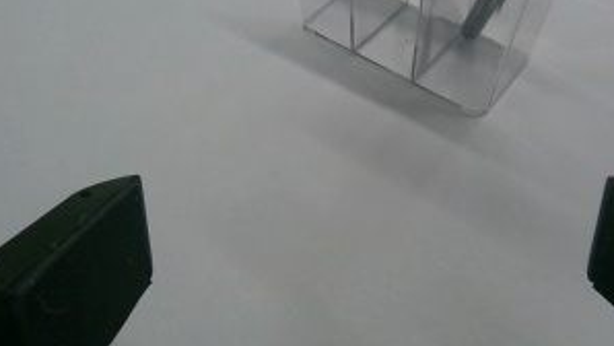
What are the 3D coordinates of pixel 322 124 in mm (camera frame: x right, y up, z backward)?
(9, 26, -240)

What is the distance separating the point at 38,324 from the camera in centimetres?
6.0

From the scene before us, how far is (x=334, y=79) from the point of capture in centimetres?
25.7

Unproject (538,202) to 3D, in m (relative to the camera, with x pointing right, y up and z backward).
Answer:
(0.107, -0.014, -0.202)

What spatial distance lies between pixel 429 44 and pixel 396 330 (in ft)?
0.440

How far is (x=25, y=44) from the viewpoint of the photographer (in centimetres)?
30.3

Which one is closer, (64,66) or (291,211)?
(291,211)

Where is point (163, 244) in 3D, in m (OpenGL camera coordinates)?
(-0.066, -0.033, -0.211)

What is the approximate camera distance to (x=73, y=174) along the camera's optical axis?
0.239 metres

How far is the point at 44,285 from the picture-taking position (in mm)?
61

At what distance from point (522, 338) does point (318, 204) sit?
0.102 meters

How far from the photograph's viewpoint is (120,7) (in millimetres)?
315

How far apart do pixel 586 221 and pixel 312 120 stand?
5.51 inches

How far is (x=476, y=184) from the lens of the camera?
0.211 m

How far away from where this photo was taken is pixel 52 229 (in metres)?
0.070

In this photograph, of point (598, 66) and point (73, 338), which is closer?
point (73, 338)

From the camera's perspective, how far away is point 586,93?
233mm

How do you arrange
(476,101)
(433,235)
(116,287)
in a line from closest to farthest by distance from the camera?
1. (116,287)
2. (433,235)
3. (476,101)

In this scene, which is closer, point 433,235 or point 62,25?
point 433,235

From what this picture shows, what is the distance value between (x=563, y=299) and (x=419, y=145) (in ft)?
0.310

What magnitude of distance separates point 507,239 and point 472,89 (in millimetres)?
77

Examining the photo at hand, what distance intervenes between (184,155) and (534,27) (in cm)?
18.7

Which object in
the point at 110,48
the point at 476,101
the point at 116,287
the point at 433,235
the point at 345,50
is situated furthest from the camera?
the point at 110,48
